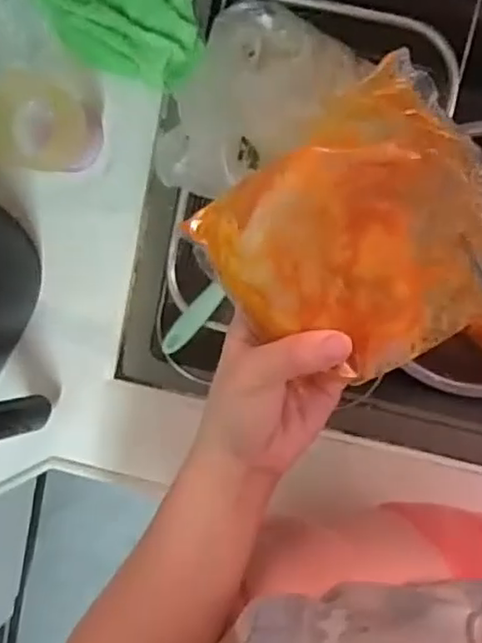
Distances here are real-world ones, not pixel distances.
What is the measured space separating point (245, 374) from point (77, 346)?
0.30 metres

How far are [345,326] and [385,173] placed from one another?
0.08 meters

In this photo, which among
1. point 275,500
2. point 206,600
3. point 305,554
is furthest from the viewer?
point 275,500

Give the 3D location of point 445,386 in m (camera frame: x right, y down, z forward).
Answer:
(0.218, 0.069, 0.669)

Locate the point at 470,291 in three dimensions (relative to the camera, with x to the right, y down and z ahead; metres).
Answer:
(0.114, -0.015, 0.312)

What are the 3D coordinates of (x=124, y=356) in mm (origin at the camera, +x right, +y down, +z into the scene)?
(-103, 33, 614)

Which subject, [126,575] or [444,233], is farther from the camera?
[126,575]

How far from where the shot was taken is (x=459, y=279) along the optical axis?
0.31 meters

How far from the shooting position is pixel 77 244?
0.60 meters

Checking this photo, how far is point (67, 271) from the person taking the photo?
609 millimetres

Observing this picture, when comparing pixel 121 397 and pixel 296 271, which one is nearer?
pixel 296 271

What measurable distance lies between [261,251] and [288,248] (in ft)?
0.05

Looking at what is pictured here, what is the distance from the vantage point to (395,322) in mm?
332

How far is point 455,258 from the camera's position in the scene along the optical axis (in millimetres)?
310

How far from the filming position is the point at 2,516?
1.31 meters

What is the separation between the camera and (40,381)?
2.067 feet

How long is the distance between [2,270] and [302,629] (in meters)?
0.38

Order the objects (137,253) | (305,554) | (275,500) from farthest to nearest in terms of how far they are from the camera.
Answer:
1. (137,253)
2. (275,500)
3. (305,554)

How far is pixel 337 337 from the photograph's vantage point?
0.34 m

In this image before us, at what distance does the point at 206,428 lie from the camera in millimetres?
390

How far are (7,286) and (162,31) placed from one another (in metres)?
0.25

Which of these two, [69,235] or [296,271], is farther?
[69,235]

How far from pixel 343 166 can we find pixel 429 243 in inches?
2.22
